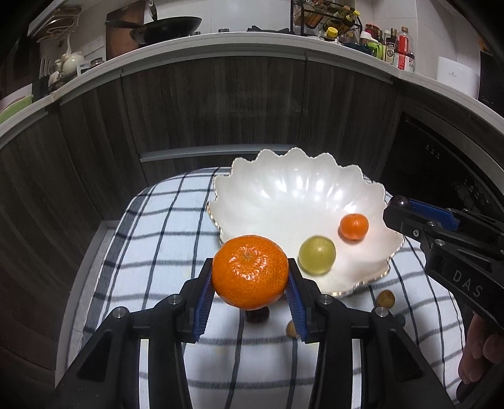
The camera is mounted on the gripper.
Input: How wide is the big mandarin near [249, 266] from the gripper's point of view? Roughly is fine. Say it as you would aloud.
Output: Forty millimetres
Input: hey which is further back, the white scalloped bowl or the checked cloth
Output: The white scalloped bowl
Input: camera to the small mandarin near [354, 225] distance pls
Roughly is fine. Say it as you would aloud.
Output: Two hundred fifty-two millimetres
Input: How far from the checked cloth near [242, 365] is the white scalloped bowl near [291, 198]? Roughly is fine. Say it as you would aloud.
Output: Two hundred eighty millimetres
